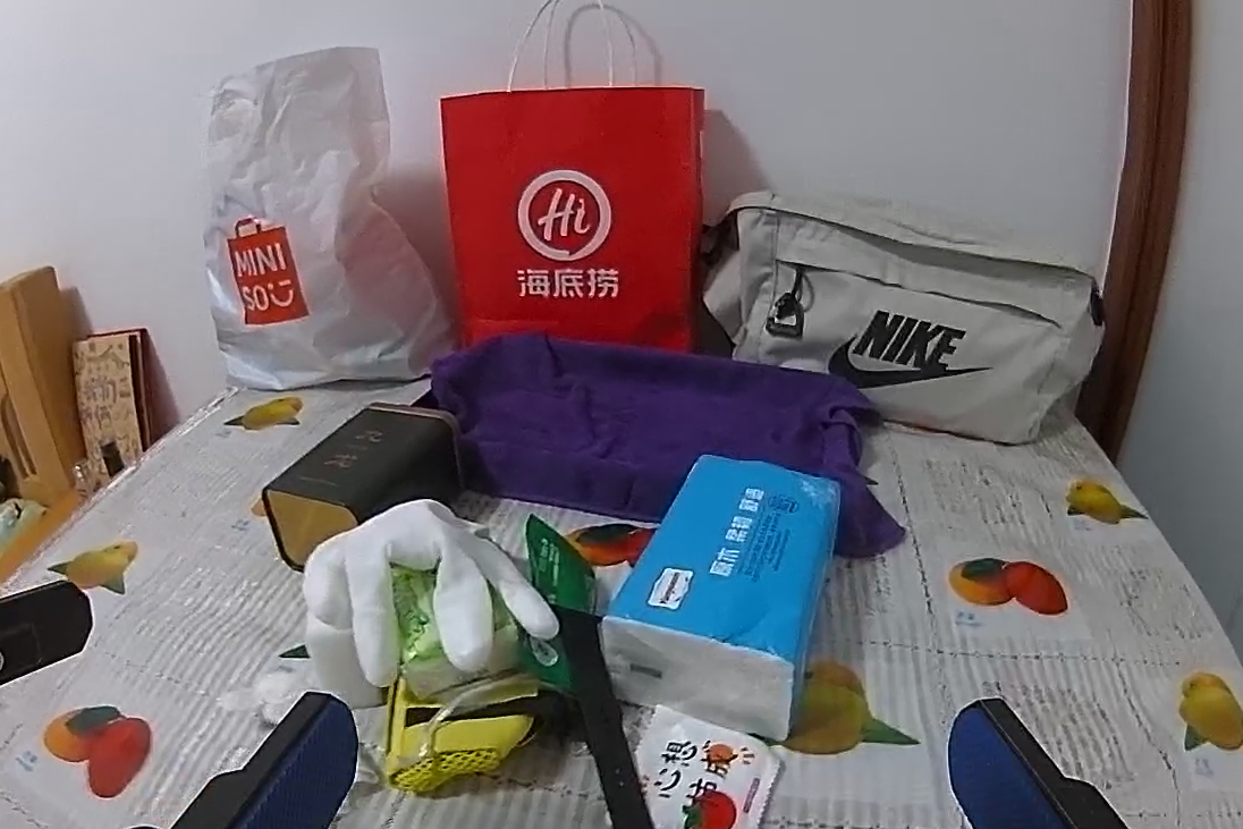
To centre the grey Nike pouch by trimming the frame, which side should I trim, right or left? left
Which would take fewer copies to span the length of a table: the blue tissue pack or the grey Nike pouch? the grey Nike pouch
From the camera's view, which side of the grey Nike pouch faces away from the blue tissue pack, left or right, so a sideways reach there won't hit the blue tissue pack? right
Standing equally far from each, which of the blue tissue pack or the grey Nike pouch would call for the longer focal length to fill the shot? the blue tissue pack
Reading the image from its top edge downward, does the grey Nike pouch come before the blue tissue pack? yes
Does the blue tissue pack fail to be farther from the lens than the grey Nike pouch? yes
